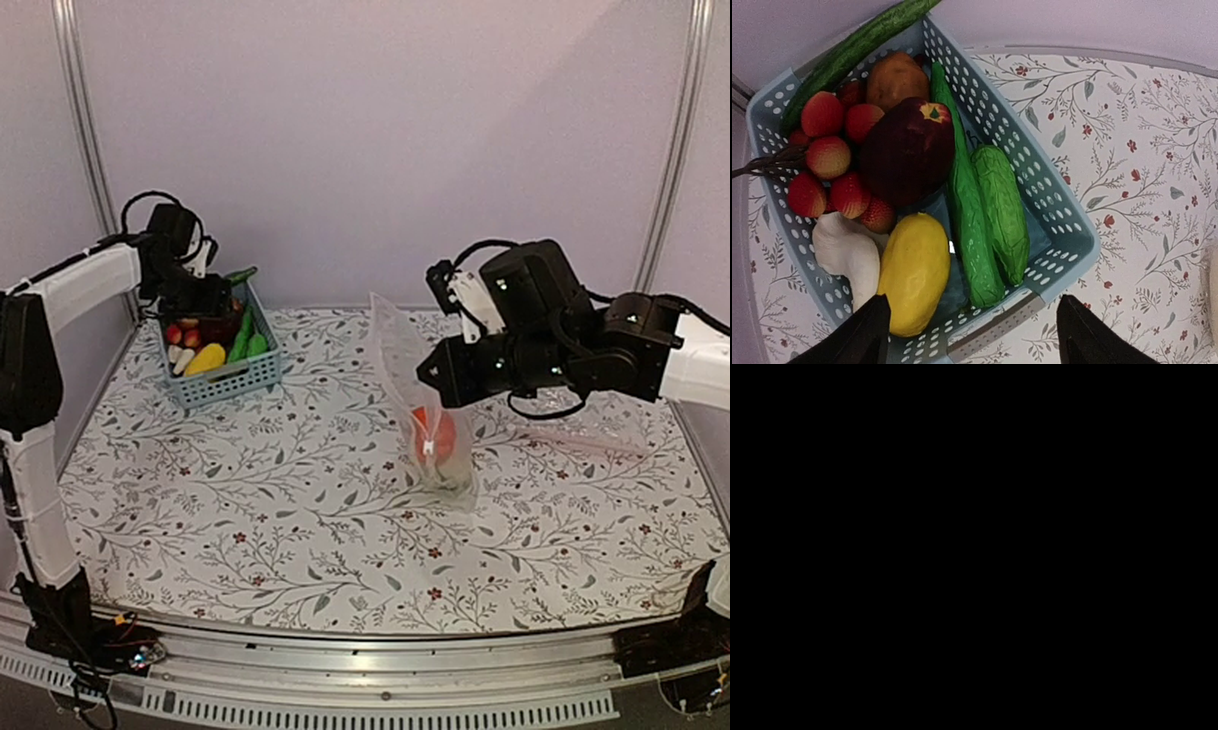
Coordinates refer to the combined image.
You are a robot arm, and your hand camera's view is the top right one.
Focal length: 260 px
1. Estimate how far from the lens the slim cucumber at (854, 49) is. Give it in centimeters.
around 19.9 centimeters
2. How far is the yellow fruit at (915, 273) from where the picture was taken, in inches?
around 7.3 inches
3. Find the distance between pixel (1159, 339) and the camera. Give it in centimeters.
around 23.8 centimeters
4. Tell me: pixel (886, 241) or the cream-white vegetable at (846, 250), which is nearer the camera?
the cream-white vegetable at (846, 250)
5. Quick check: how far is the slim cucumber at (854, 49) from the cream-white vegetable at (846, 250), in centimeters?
around 17.7 centimeters
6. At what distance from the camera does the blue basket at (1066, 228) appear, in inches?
around 8.4 inches
